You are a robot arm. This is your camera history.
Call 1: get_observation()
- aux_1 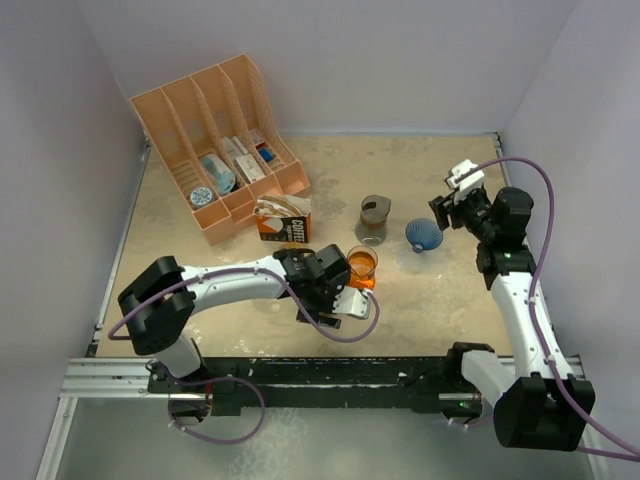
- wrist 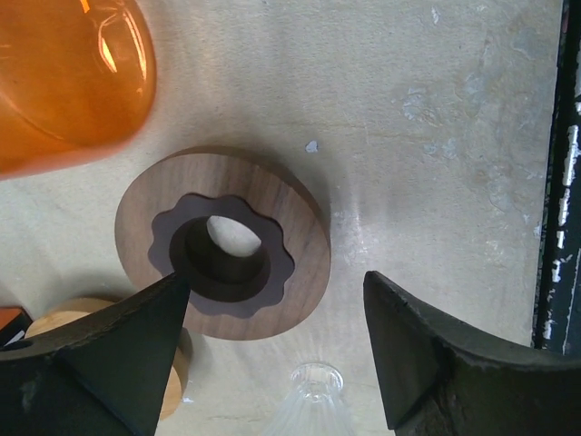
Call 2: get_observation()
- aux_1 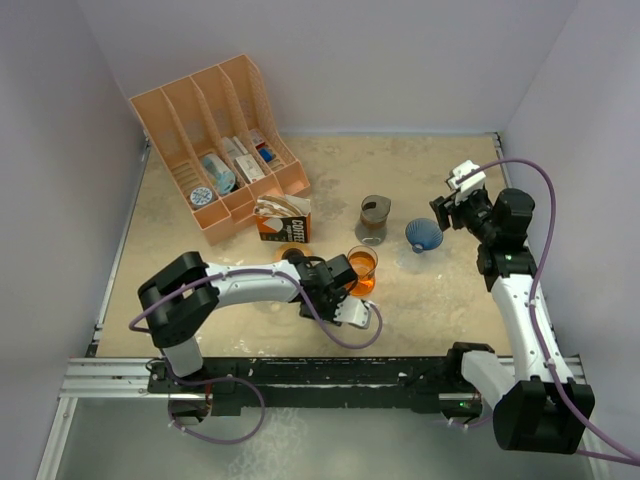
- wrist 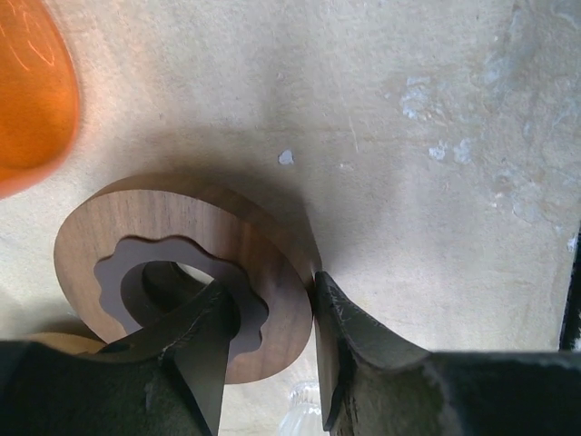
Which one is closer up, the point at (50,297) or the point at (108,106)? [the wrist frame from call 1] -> The point at (108,106).
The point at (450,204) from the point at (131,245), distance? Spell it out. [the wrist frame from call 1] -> One hundred forty-nine millimetres.
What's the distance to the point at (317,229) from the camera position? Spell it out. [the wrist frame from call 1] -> One hundred forty-seven millimetres.
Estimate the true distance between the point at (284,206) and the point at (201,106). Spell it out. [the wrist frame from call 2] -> Forty-six millimetres.
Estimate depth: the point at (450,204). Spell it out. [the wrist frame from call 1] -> One hundred sixty-three millimetres.
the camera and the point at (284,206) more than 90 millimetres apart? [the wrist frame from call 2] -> Yep.
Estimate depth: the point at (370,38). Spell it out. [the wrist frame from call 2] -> One hundred millimetres.
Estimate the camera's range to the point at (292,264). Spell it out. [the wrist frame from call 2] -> One hundred seventeen millimetres.
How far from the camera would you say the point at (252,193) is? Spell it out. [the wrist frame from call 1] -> One hundred forty-three millimetres.
